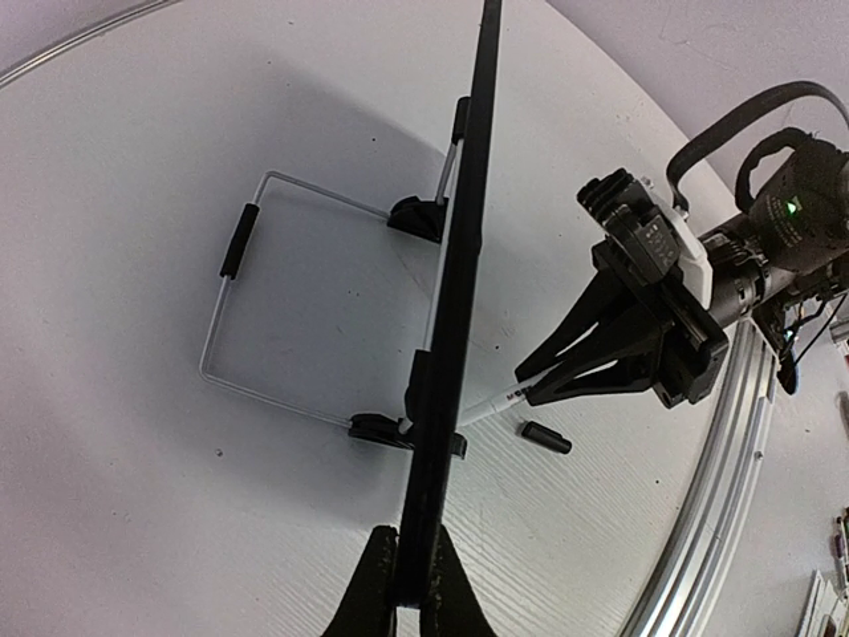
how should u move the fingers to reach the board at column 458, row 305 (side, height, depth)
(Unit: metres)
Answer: right by 0.007 meters / up by 0.055 meters / forward by 0.006 meters
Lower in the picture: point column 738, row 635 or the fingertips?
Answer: point column 738, row 635
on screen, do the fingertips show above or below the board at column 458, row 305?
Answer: below
